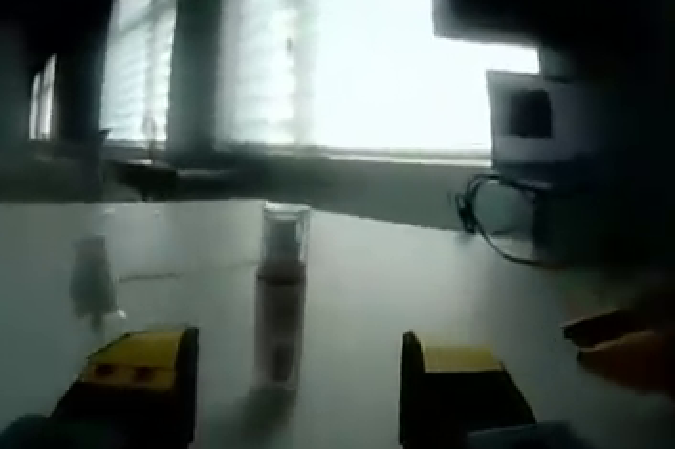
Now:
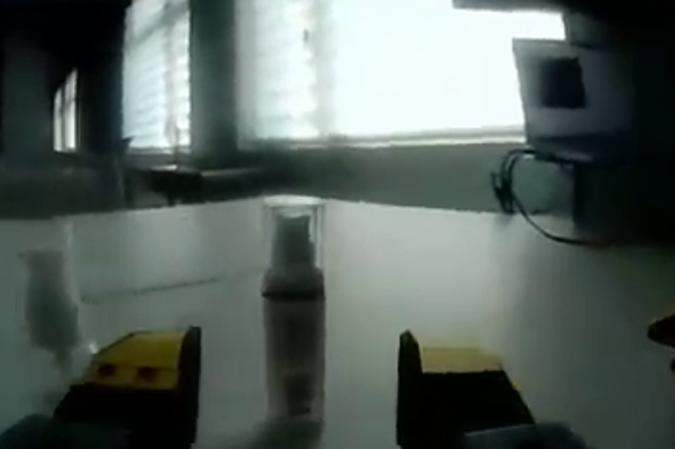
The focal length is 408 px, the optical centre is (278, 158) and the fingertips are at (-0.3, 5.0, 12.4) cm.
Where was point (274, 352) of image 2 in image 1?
[263, 333]
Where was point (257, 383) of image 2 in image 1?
[245, 363]
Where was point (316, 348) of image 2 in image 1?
[301, 329]
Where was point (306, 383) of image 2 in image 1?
[288, 353]
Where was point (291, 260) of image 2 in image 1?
[282, 258]
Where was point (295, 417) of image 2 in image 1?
[277, 383]
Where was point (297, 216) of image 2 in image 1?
[285, 220]
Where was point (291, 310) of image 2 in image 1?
[283, 296]
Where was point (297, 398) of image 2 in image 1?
[280, 366]
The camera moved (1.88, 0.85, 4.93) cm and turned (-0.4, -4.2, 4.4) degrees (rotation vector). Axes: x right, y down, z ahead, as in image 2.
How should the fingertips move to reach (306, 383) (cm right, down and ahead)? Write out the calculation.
In image 1: (288, 353)
Lens distortion: too large to triangulate
Estimated depth: about 17.4 cm
Right of the camera: about 1.4 cm
Down from the camera: about 10.8 cm
Offset = (right, down, depth) - fingertips = (1.4, 10.8, 17.4) - (-0.3, 5.0, 12.4) = (1.7, 5.8, 5.0) cm
If I closed now, would that point be between the fingertips? no
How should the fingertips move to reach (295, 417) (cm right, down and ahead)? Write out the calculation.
In image 1: (277, 383)
Lens distortion: too large to triangulate
Estimated depth: about 17.6 cm
Right of the camera: about 0.8 cm
Down from the camera: about 13.1 cm
Offset = (right, down, depth) - fingertips = (0.8, 13.1, 17.6) - (-0.3, 5.0, 12.4) = (1.1, 8.1, 5.2) cm
If I closed now, would that point be between the fingertips? no
